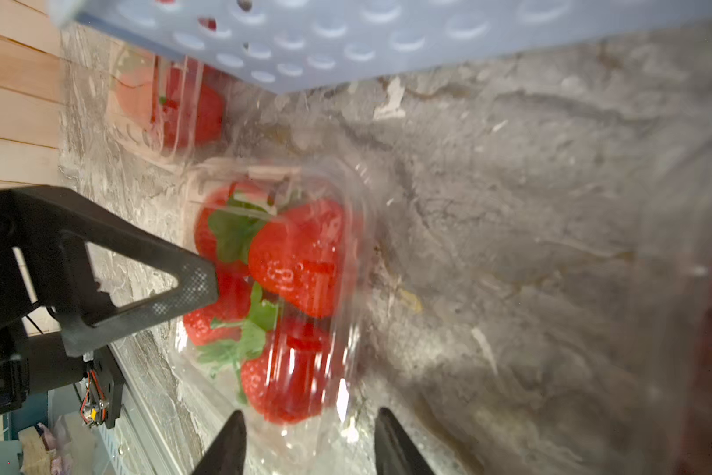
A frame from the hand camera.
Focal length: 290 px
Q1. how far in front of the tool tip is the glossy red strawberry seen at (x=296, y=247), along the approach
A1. 2.6 centimetres

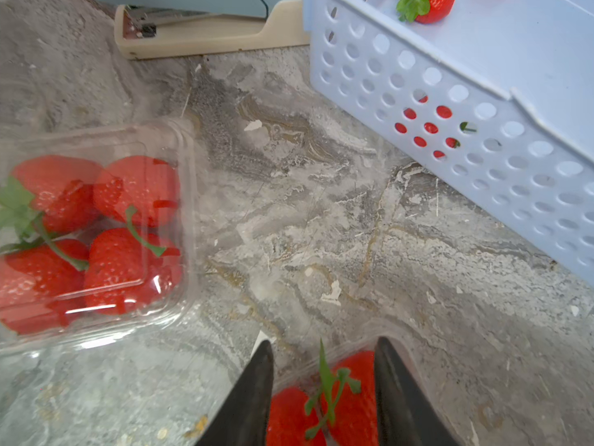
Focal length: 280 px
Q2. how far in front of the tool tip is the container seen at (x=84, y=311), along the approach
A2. 2.5 centimetres

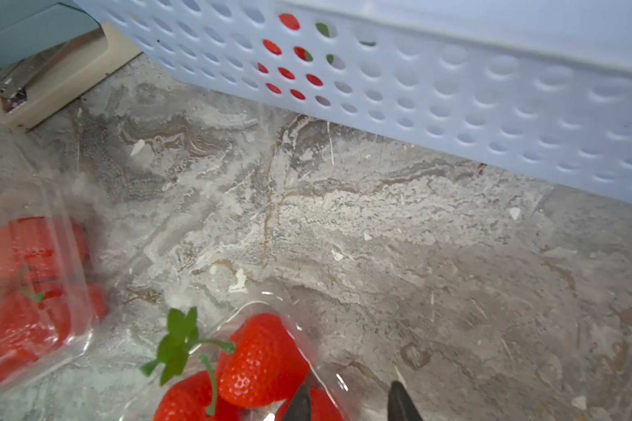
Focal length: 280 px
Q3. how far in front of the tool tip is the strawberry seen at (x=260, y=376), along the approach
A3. 2.3 centimetres

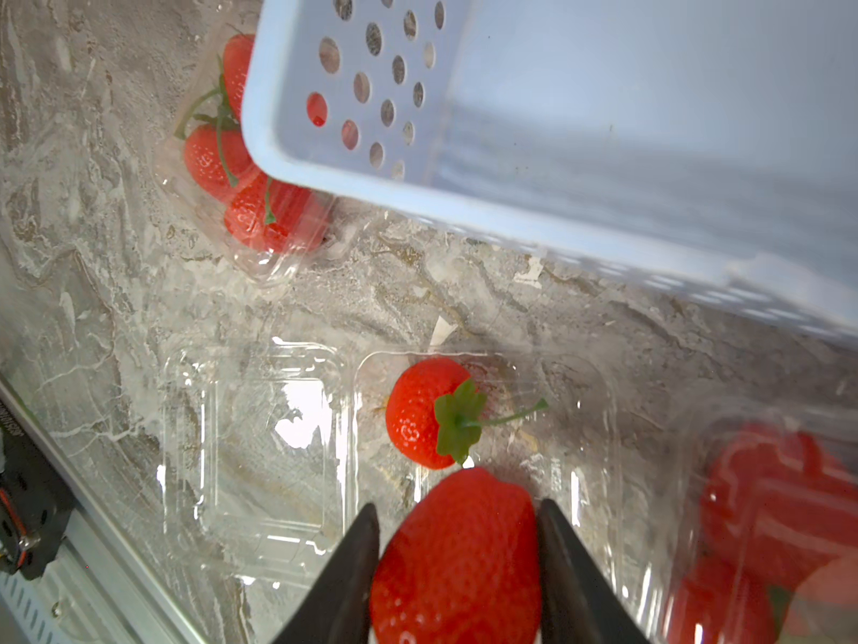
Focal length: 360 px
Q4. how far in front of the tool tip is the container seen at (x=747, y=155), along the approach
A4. 8.0 centimetres

